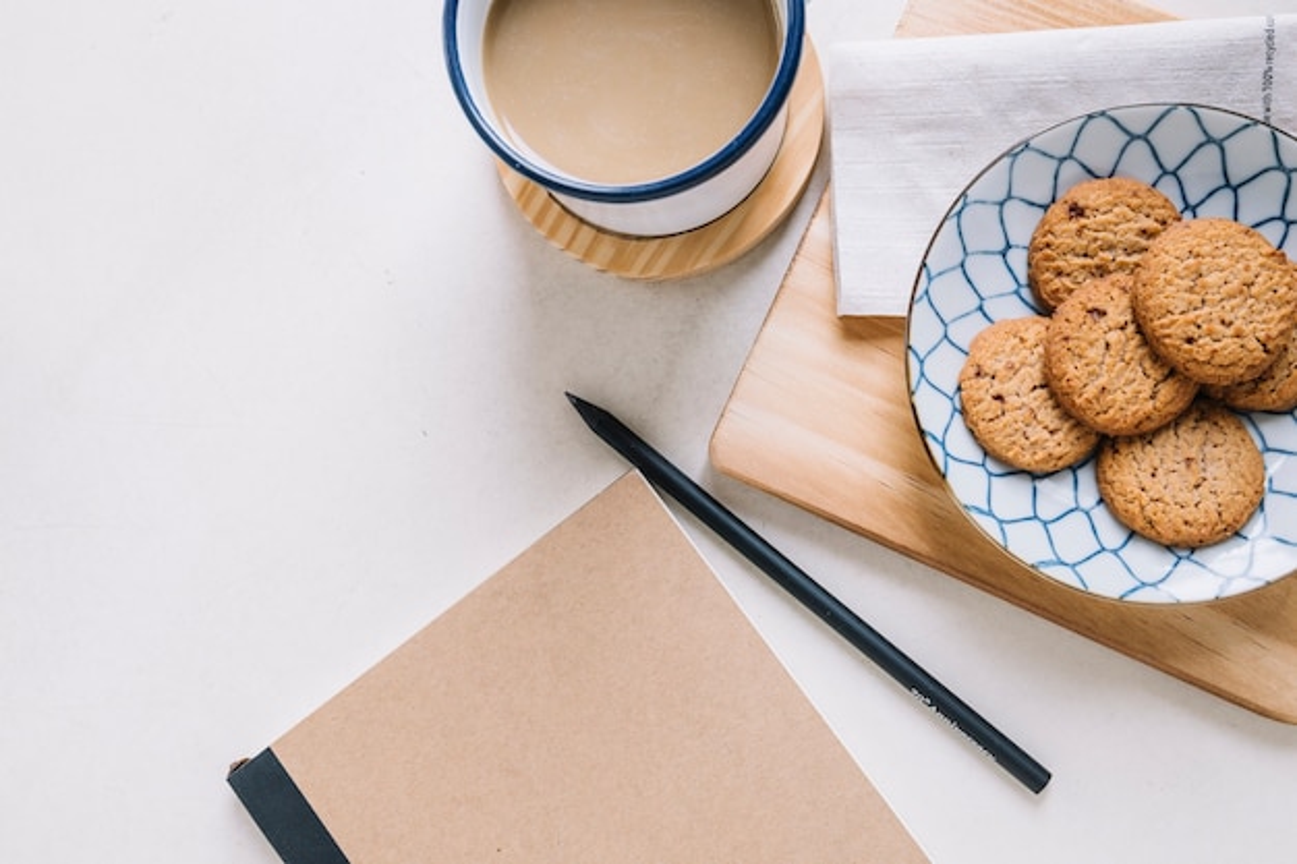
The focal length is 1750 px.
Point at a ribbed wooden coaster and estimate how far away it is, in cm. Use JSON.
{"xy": [709, 235], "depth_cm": 49.8}
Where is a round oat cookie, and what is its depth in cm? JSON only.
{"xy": [1184, 477], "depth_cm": 46.9}
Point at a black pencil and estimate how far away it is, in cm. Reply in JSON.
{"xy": [813, 597], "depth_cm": 51.4}
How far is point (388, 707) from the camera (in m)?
0.529
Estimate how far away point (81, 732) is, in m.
0.548
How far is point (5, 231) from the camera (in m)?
0.549
